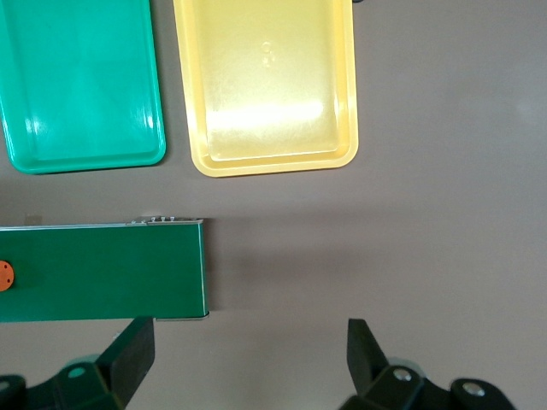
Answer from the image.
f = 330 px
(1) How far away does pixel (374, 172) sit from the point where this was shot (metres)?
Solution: That's 0.553 m.
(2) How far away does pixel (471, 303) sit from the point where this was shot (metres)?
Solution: That's 0.589 m.
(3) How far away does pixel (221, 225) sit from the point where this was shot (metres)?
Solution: That's 0.566 m.
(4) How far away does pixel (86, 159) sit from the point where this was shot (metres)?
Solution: That's 0.542 m.
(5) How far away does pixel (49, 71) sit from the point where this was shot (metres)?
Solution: That's 0.526 m.
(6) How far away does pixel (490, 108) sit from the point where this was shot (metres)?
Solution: That's 0.537 m.
